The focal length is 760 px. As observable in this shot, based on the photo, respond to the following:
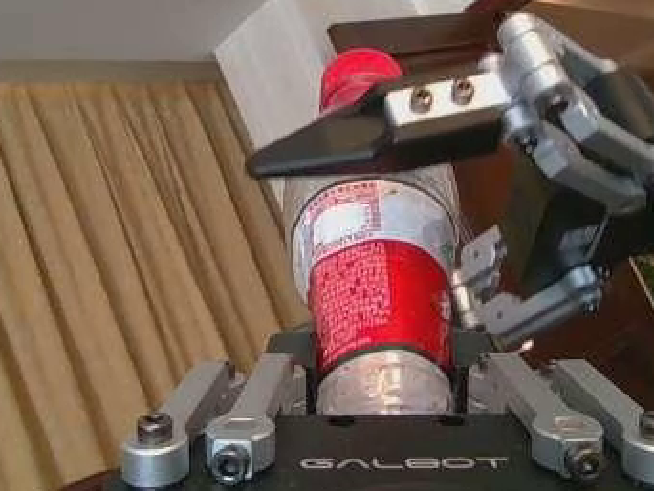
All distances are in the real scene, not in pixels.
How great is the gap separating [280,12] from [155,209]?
85.2 cm

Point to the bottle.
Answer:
(377, 279)

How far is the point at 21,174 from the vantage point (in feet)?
8.101

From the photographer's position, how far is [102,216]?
2607 mm

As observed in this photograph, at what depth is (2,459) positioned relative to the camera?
2.136 m

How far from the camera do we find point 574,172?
18.8cm

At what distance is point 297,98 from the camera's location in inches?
96.09

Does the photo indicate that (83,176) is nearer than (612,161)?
No

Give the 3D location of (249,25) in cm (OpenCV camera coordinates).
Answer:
(-26.5, -75.5, 253.3)

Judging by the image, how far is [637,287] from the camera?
8.394 ft

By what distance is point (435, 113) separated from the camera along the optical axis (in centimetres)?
17.7

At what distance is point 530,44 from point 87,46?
2.395m

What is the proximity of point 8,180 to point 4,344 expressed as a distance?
0.539 meters

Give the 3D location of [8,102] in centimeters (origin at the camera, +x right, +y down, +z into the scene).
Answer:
(-107.9, -48.8, 253.4)

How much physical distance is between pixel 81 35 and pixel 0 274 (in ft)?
2.514

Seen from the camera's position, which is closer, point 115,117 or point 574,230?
point 574,230

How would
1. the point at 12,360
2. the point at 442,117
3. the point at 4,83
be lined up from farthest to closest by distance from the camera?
the point at 4,83, the point at 12,360, the point at 442,117

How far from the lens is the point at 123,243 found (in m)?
2.624
